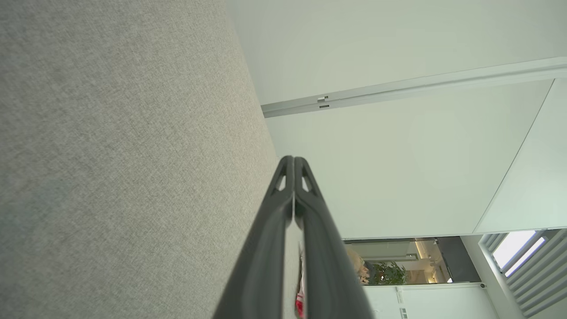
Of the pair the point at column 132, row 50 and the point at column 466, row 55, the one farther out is the point at column 466, row 55.
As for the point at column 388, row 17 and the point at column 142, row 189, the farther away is the point at column 388, row 17.
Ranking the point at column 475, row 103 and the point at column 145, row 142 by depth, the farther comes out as the point at column 475, row 103.
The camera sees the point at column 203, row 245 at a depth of twenty centimetres.
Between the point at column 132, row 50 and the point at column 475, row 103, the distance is ninety-five centimetres.
